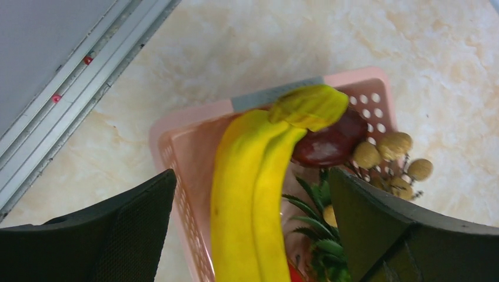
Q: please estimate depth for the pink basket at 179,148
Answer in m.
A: The depth is 0.261 metres.
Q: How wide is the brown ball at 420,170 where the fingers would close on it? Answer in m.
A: I'd say 0.019 metres.
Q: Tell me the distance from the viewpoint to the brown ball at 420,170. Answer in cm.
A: The brown ball at 420,170 sits about 22.9 centimetres away.
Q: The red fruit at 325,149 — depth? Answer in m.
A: Roughly 0.230 metres.
